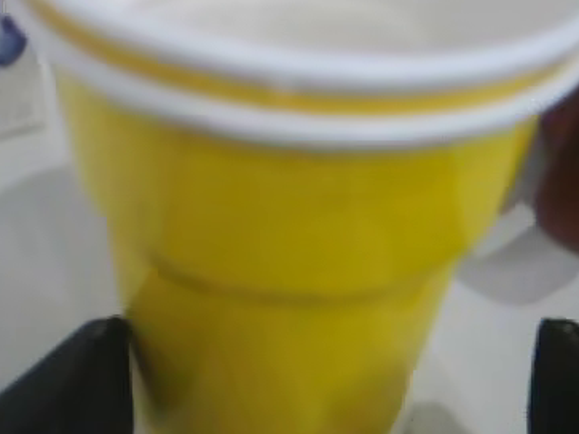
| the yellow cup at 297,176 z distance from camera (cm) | 7.3 |
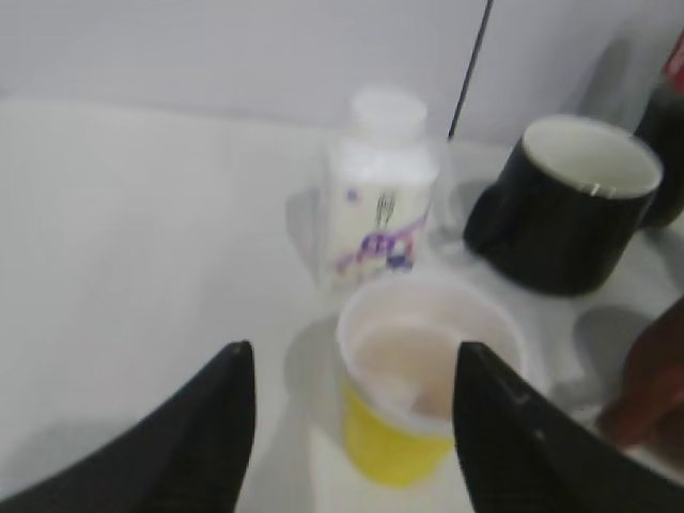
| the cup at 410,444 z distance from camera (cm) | 18.8 |
